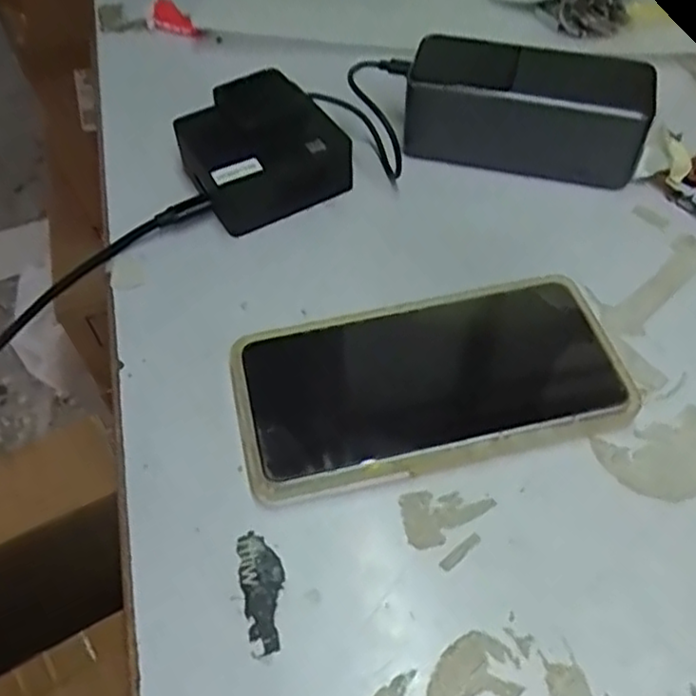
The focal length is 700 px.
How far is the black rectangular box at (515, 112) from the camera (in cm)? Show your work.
Edge pixels: (405, 91), (651, 125)
Actual size across the line of sight ≈ 14.1 cm
Size in pixels = √((651 - 405)² + (125 - 91)²) = 248 px
Depth = focal length × actual size / size in pixels = 700 × 14.1 / 248 = 39.8 cm
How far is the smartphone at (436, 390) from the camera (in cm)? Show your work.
Edge pixels: (239, 427), (617, 352)
Actual size across the line of sight ≈ 17.2 cm
Size in pixels = √((617 - 239)² + (427 - 352)²) = 385 px
Depth = focal length × actual size / size in pixels = 700 × 17.2 / 385 = 31.3 cm
